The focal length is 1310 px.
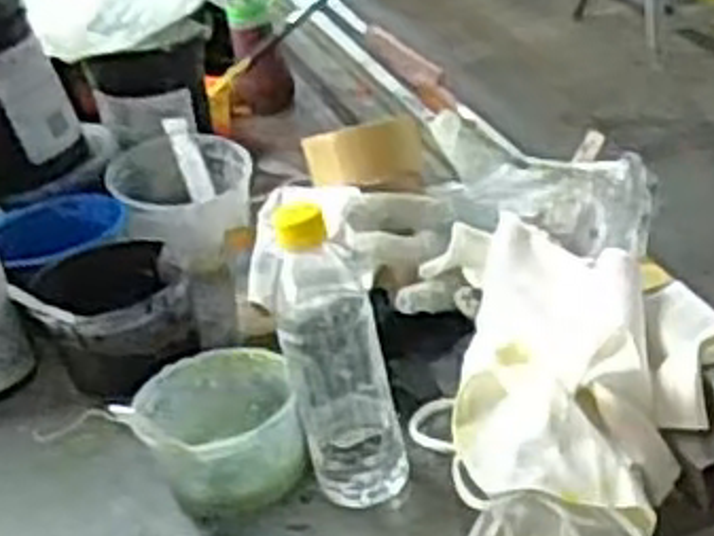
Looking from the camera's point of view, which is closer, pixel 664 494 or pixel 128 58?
pixel 664 494

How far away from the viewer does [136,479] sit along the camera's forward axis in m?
0.982

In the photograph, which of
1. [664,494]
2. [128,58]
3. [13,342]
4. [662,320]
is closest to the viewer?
[664,494]

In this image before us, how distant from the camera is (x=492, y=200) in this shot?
1148 millimetres

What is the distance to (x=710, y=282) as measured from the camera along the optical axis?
2572 millimetres

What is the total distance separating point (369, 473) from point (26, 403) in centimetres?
34.8

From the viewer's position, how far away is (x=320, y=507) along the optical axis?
2.936 feet

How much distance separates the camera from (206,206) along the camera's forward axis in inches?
48.11

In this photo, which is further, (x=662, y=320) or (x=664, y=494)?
(x=662, y=320)

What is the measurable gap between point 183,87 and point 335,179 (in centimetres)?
21.8

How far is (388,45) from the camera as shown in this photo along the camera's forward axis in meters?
1.606

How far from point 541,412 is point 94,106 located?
25.67 inches

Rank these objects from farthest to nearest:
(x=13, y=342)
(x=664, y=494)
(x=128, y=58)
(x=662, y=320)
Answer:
(x=128, y=58), (x=13, y=342), (x=662, y=320), (x=664, y=494)

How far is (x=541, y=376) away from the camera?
2.900 feet

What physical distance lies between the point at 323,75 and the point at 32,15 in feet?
1.496

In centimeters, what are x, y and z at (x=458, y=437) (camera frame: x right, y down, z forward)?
(7.2, 12.0, 92.0)

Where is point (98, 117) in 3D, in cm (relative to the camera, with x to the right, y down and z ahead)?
(-25.0, -14.5, 134.7)

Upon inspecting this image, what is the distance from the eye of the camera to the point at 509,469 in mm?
857

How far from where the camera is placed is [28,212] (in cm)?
127.1

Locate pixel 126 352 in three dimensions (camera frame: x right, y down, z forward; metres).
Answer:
(-0.181, 0.069, 1.068)

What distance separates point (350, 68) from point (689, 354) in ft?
2.753

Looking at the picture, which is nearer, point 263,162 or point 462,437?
point 462,437

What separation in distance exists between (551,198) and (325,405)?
306mm
